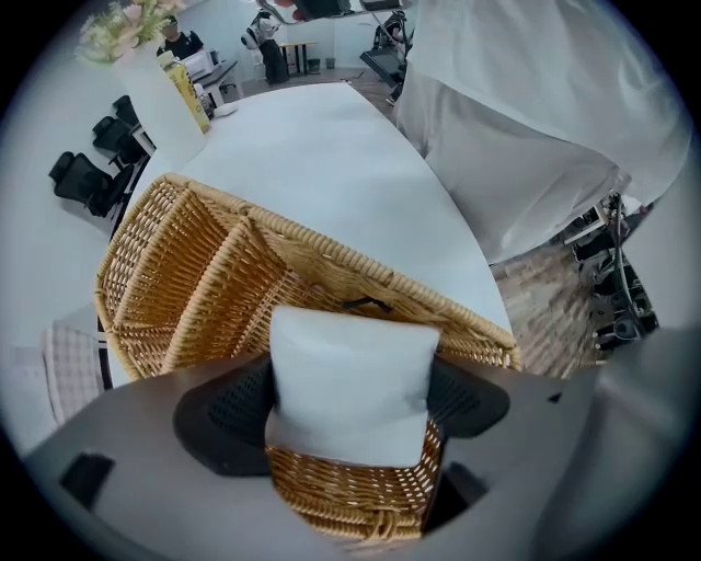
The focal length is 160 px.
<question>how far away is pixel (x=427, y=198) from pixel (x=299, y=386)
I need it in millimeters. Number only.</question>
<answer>250</answer>
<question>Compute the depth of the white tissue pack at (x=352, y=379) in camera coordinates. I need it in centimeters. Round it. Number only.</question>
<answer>7</answer>
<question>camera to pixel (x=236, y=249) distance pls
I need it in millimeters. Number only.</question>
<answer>80</answer>
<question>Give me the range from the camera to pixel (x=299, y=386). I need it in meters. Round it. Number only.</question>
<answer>0.07</answer>
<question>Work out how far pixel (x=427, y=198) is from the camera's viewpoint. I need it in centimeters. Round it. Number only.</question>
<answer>21</answer>
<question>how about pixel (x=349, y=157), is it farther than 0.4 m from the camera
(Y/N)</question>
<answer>N</answer>
